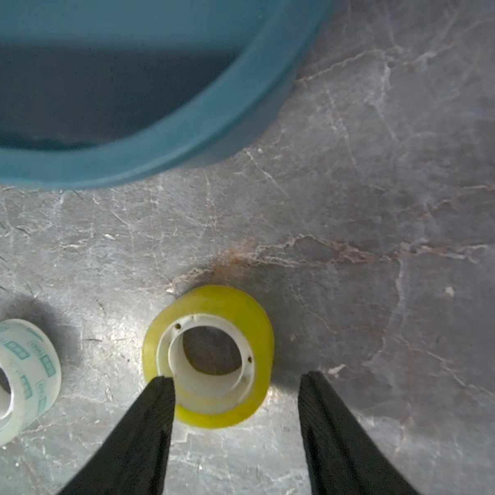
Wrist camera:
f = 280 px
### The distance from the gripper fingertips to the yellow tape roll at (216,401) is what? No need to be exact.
I estimate 1 centimetre.

